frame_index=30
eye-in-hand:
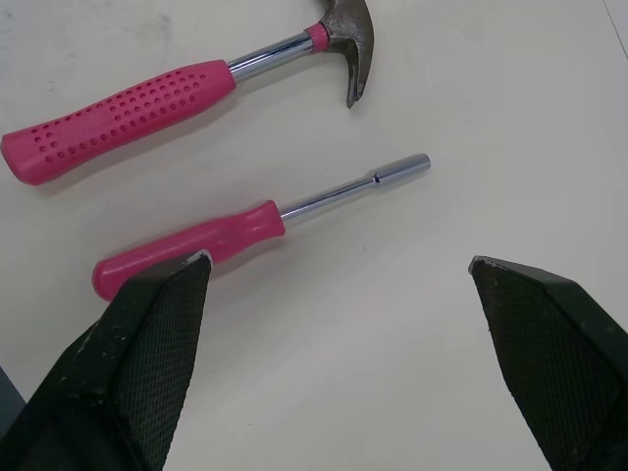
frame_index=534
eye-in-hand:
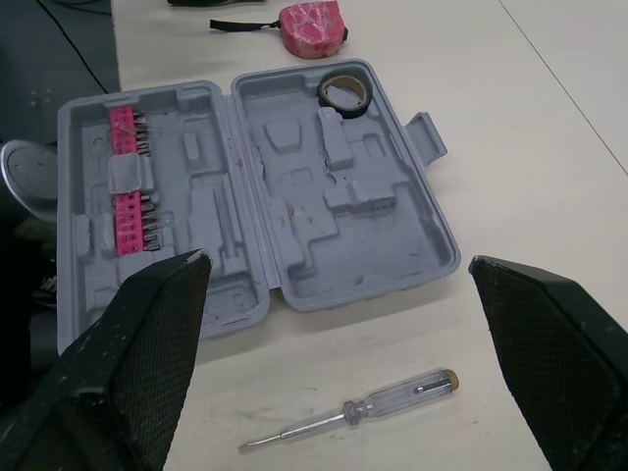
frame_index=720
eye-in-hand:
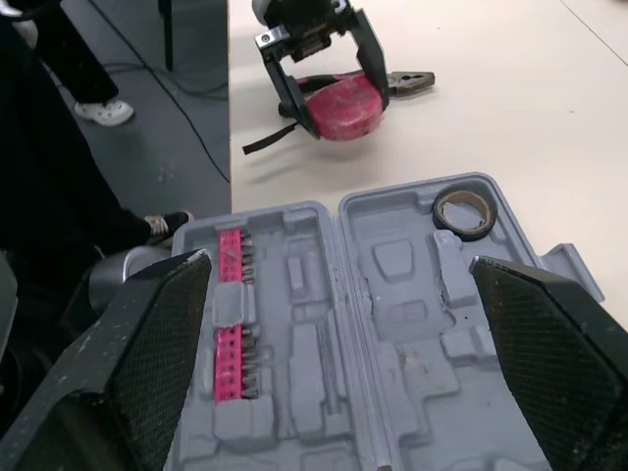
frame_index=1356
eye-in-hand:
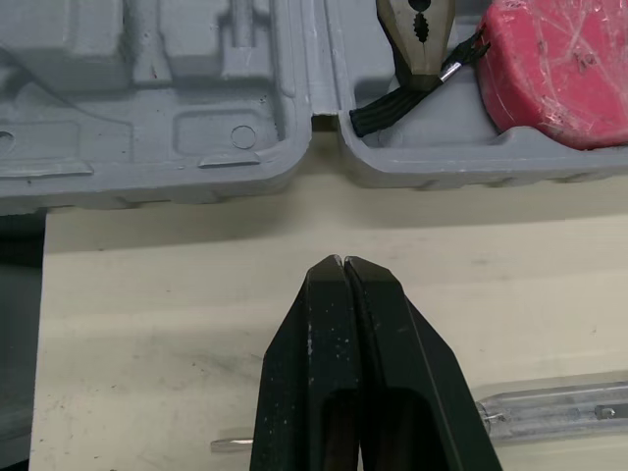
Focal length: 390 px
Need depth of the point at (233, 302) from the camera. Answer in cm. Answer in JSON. {"result_cm": 11.5}
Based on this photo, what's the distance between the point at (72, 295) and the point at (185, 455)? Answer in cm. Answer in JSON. {"result_cm": 5.6}
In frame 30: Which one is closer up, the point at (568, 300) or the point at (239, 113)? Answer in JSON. {"result": "point at (568, 300)"}
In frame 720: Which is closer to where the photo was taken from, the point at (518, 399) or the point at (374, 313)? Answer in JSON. {"result": "point at (518, 399)"}
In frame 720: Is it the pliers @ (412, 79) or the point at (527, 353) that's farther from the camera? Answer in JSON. {"result": "pliers @ (412, 79)"}
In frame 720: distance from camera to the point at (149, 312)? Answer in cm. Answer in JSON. {"result_cm": 6.5}
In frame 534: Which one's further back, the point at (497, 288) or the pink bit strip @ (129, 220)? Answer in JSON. {"result": "pink bit strip @ (129, 220)"}
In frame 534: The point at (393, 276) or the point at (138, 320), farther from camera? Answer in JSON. {"result": "point at (393, 276)"}
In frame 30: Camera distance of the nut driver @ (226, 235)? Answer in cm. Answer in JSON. {"result_cm": 17.0}
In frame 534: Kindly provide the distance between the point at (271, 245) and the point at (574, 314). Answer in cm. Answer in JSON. {"result_cm": 19.1}
